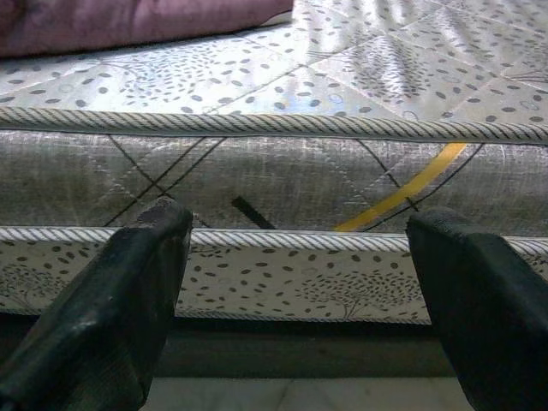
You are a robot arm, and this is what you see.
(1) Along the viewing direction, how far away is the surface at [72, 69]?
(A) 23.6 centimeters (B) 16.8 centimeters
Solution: A
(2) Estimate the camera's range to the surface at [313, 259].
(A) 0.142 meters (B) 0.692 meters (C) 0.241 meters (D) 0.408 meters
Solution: C
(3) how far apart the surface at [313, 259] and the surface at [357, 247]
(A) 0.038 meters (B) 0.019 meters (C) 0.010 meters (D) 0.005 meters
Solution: A
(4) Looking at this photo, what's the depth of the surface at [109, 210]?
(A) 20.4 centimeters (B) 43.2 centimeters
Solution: A
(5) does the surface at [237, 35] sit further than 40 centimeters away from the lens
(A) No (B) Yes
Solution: A
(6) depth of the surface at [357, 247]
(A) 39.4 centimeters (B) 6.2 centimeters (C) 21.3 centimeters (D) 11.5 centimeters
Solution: C
